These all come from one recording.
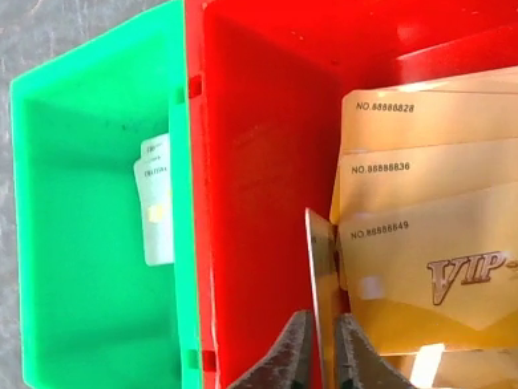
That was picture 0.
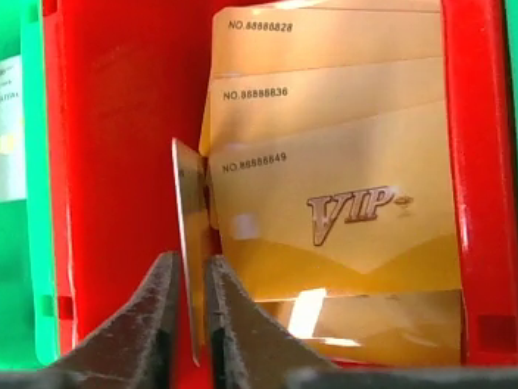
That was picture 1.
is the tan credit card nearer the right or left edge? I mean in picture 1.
Right.
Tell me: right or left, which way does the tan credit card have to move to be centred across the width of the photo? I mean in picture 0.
Left.
